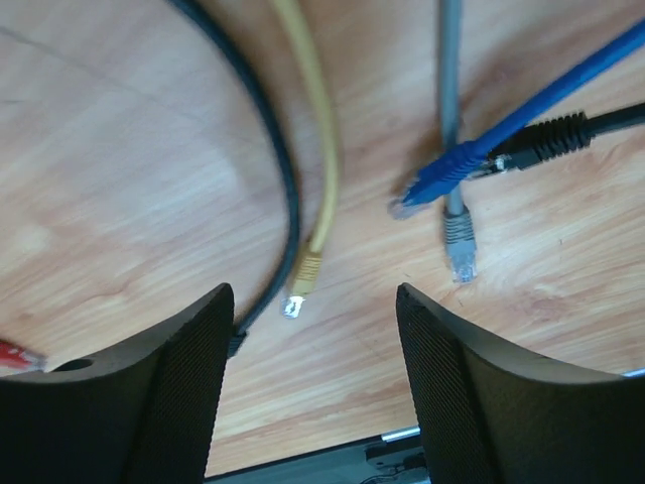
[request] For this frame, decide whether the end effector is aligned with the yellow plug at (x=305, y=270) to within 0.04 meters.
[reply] yep
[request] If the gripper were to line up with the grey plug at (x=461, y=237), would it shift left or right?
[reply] right
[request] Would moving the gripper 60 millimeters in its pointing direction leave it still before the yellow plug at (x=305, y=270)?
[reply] nope
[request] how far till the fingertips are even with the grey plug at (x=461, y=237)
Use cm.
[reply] 3.4
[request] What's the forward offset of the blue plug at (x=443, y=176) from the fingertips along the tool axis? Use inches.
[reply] 1.1
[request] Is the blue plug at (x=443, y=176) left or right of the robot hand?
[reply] right
